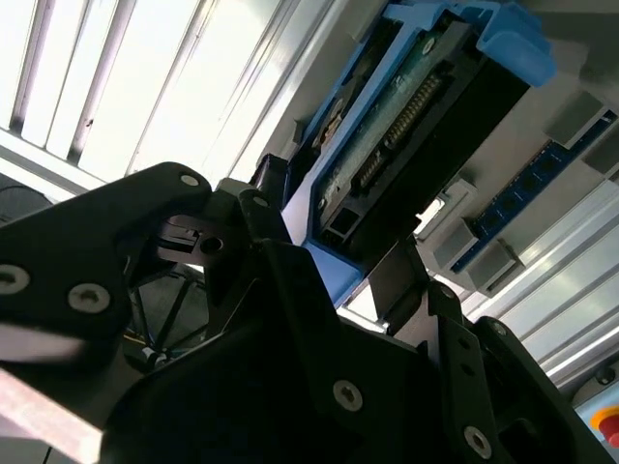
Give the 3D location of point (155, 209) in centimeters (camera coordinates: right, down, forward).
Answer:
(-3.5, -0.5, 8.8)

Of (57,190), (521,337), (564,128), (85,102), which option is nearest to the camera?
(564,128)

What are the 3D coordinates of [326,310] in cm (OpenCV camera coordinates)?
(0.4, 1.7, 8.0)

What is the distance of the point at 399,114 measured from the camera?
0.103 metres

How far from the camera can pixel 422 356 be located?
9.3cm

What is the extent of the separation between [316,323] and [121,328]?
0.114 ft

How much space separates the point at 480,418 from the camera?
0.074 meters

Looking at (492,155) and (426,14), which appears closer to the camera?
(426,14)

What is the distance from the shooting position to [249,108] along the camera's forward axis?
252mm

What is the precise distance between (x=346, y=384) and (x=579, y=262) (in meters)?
0.322

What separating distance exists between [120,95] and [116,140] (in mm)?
33

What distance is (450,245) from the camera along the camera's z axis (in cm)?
27.8

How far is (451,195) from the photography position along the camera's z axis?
26.1cm

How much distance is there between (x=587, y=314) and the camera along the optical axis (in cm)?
33.6

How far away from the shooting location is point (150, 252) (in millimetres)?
94

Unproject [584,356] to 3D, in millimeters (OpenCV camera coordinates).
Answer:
(265, 120, 362)

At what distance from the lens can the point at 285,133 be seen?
253 mm

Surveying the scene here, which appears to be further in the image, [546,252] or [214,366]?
[546,252]

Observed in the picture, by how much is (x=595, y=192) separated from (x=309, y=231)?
263mm

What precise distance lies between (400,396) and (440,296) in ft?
0.159

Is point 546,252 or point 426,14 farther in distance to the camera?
point 546,252

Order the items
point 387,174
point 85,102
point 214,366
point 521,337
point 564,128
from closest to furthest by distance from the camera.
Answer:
point 214,366 < point 387,174 < point 564,128 < point 85,102 < point 521,337

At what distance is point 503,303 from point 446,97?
0.947ft
